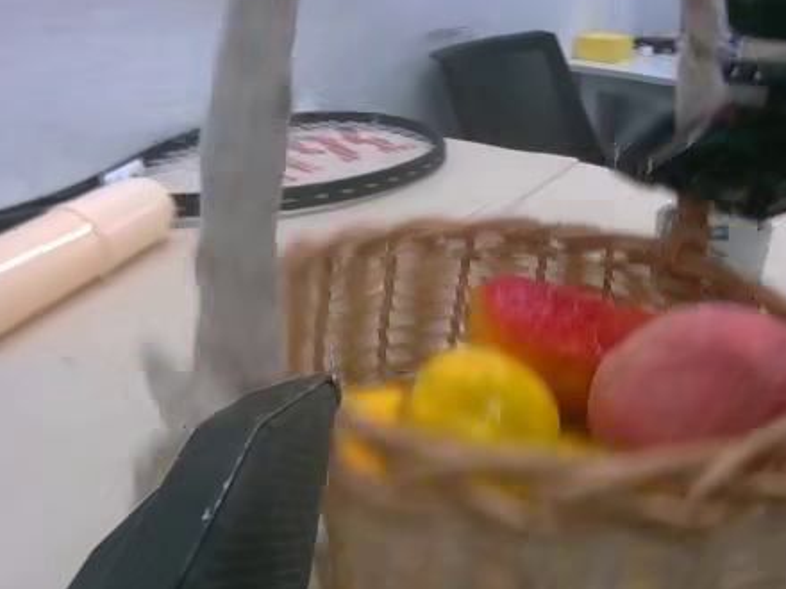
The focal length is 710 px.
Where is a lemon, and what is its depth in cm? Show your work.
Location: (474, 395)
Opposite edges: (415, 378), (557, 414)
Apparent span = √((557 − 415)² + (414 − 378)²) = 146 px
Real span ≈ 4.9 cm
Depth = focal length × real span ÷ apparent span = 710 × 4.9 ÷ 146 = 23.8 cm
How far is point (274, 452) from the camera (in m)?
0.076
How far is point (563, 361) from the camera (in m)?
0.254
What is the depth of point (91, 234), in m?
0.500
